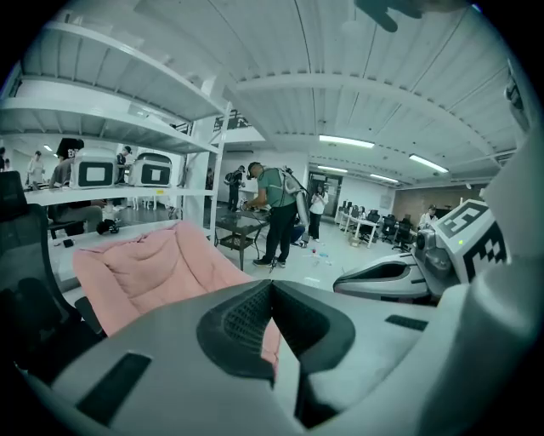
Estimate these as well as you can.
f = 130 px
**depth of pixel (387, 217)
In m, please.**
About 4.87 m.

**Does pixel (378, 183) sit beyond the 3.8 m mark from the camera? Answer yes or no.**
Yes.

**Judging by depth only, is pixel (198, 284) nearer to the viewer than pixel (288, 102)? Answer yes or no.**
Yes.

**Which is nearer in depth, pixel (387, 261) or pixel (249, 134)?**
Pixel (387, 261).

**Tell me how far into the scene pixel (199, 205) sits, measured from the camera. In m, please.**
About 1.67 m.

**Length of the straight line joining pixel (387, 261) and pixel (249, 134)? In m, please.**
About 4.81 m.

